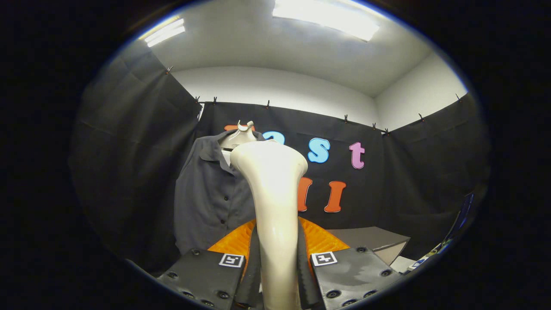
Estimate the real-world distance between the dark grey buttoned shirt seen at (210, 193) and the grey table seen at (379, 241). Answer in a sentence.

It comes to 75 cm.

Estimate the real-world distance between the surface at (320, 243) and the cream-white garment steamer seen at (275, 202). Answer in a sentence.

It comes to 5 cm.

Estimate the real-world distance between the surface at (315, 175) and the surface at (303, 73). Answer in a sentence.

It comes to 246 cm.

